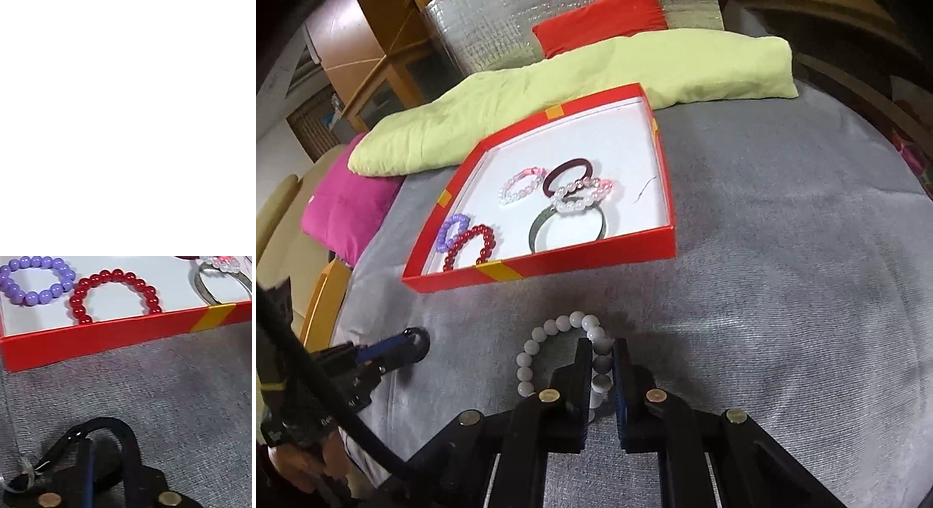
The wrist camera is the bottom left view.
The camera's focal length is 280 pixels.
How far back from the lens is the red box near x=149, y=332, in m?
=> Around 0.170 meters.
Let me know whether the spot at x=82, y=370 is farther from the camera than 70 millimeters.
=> Yes.
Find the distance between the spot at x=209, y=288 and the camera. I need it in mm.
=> Around 218 millimeters.
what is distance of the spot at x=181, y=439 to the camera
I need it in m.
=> Around 0.146 meters.
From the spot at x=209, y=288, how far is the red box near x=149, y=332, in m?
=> Around 0.088 meters.
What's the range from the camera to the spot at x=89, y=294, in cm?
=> Around 18.8 centimeters.
